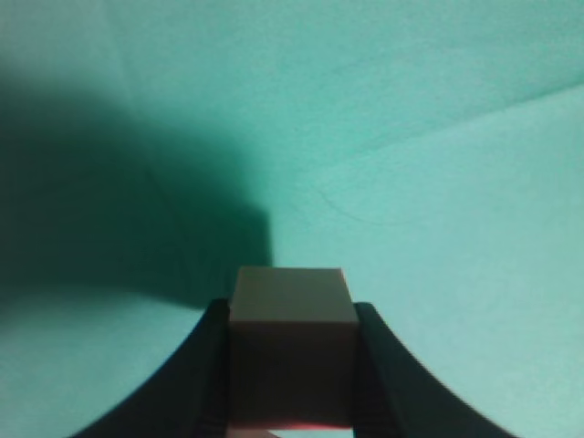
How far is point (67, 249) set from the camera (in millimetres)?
144

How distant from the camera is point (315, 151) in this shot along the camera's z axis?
15.5 cm

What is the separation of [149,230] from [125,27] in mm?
64

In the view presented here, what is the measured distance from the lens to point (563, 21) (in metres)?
0.17

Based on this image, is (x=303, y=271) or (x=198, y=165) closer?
(x=303, y=271)

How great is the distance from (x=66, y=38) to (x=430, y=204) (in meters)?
0.13

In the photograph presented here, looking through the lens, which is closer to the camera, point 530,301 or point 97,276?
point 97,276

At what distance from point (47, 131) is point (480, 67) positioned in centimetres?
14.7

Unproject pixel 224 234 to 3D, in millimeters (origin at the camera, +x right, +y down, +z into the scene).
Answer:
(-24, 11, 152)

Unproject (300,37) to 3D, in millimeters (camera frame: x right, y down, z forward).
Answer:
(2, -55, 150)

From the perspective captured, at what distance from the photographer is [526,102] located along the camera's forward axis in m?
0.17

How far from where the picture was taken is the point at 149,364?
152 mm

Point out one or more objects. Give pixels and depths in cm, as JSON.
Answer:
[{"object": "held cube", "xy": [292, 338], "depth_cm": 10.1}]

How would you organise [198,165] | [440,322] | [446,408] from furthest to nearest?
[440,322] > [198,165] > [446,408]

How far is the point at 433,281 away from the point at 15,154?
148 millimetres

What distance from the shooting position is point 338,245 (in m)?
0.16

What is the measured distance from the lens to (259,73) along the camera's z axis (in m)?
0.15

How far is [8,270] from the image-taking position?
141 mm
